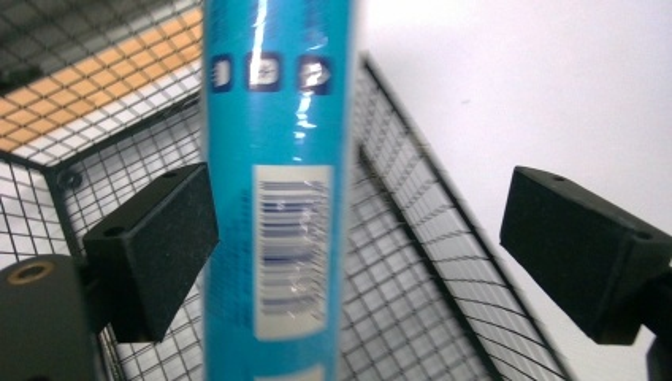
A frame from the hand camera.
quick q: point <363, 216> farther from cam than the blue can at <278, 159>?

Yep

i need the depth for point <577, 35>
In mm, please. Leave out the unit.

261

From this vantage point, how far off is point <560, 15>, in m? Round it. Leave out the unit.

0.26

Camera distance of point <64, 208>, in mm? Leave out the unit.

244

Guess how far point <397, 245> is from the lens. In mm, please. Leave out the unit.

230

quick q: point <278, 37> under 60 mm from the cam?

Nope

